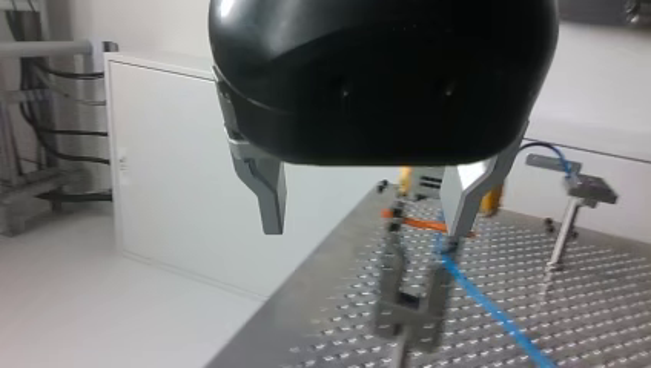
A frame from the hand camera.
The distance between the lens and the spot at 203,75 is 4.5 ft.
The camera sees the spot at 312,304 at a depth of 1.3 ft.
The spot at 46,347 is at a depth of 4.2 ft.
